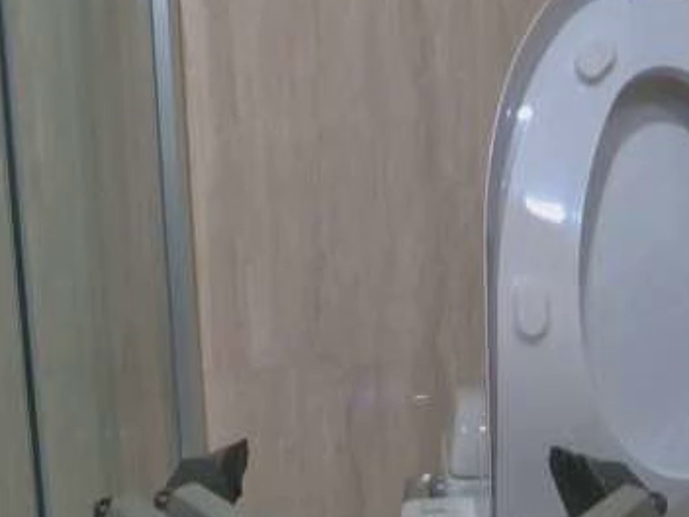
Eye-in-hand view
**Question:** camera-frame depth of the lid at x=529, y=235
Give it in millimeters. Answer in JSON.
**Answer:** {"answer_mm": 607}

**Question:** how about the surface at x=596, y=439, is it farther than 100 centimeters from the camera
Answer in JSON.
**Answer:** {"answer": false}

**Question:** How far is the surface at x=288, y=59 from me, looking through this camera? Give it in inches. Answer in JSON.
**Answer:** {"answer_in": 36.8}

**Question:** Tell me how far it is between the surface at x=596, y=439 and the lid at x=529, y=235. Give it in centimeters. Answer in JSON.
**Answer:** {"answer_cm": 15.6}

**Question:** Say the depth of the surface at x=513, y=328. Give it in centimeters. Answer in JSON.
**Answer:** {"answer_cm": 59.3}

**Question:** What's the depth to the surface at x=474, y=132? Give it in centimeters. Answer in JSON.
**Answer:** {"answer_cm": 92.0}

